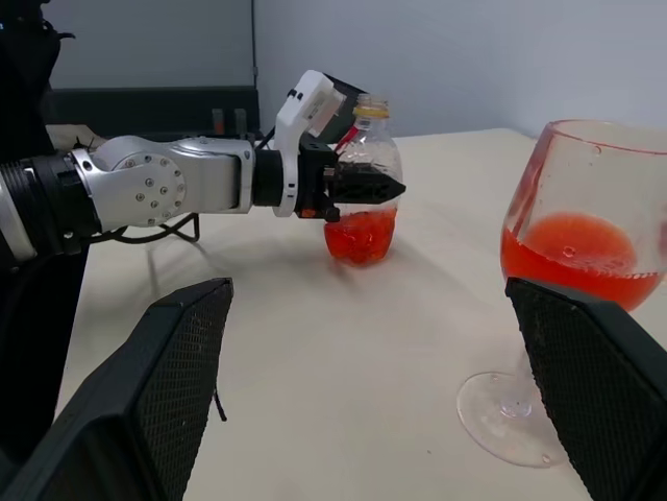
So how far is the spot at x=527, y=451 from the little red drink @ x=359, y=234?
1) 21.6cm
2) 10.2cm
1) 21.6cm
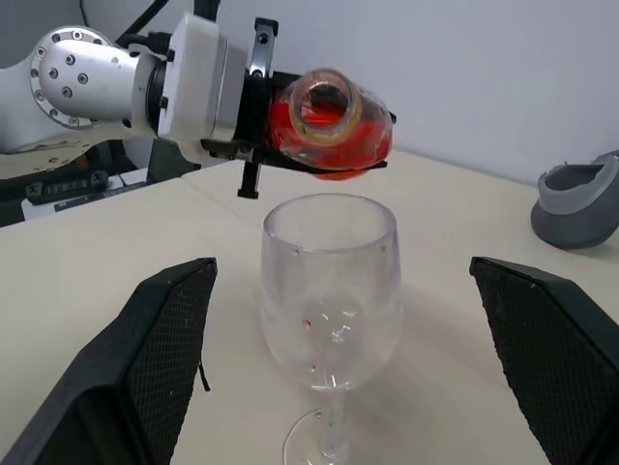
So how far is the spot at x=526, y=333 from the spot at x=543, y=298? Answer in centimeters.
1.0cm.
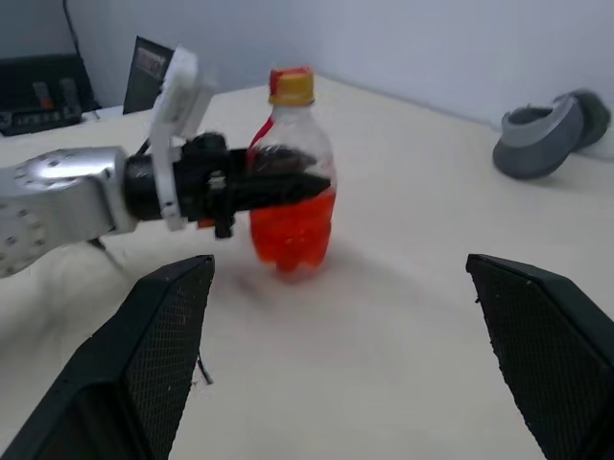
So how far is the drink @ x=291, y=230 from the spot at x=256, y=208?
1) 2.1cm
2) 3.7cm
2) 3.7cm
